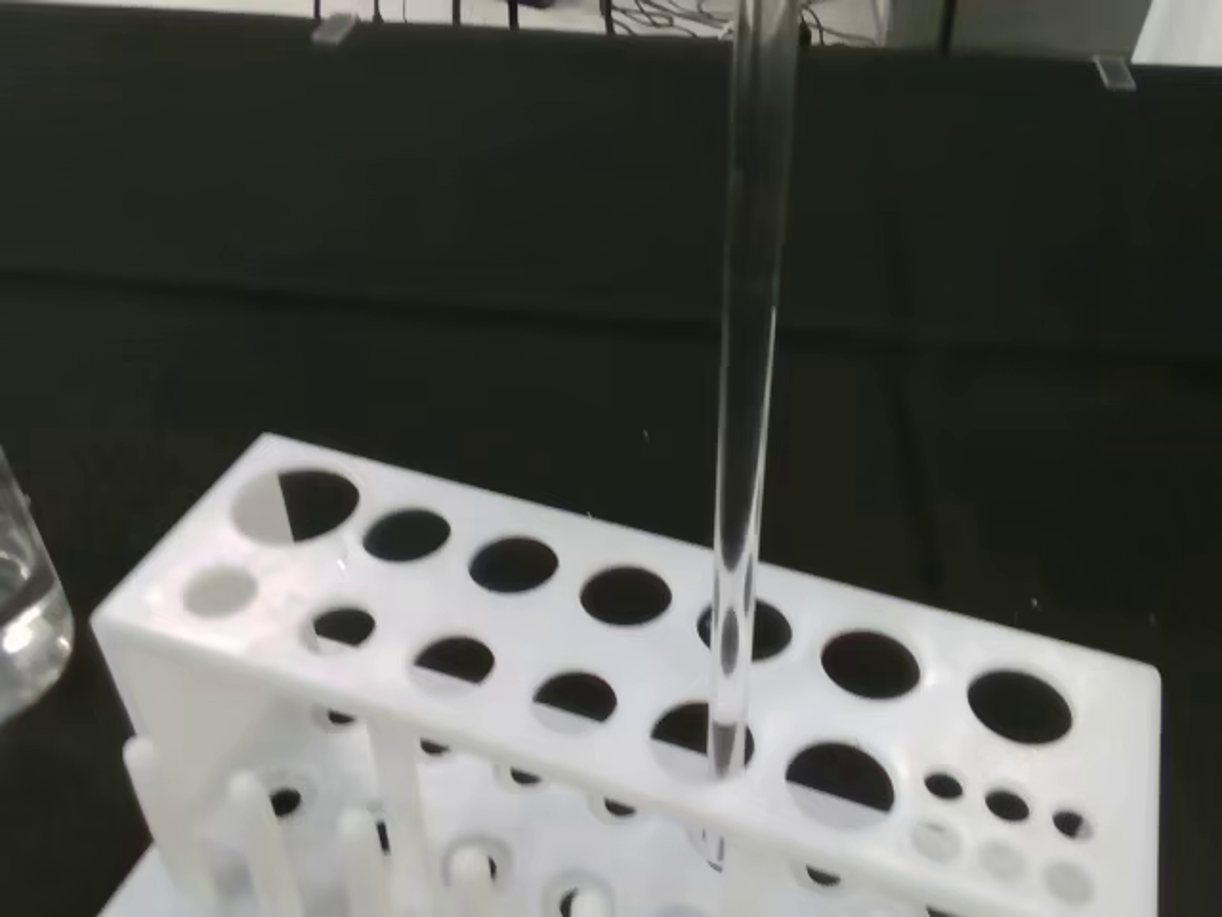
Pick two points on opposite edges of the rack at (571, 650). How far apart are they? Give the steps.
True size ≈ 23.4 cm
Edges: (113, 675), (1158, 675)
Apparent size = 1158 - 113 = 1045 px
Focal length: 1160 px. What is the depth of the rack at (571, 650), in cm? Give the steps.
Distance from the camera = focal length · true size / apparent size = 1160 · 23.4 / 1045 = 26.0 cm
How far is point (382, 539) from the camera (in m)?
0.291
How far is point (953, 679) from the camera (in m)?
0.252
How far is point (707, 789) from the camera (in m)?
0.229
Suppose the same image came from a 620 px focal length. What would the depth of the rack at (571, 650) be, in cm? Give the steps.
Distance from the camera = focal length · true size / apparent size = 620 · 23.4 / 1045 = 13.9 cm
